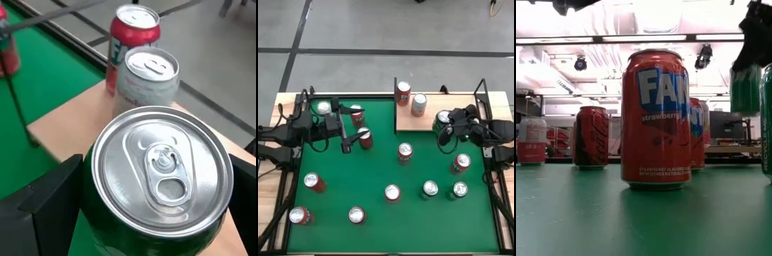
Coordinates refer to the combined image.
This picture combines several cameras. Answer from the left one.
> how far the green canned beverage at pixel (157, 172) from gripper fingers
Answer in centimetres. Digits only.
2.5
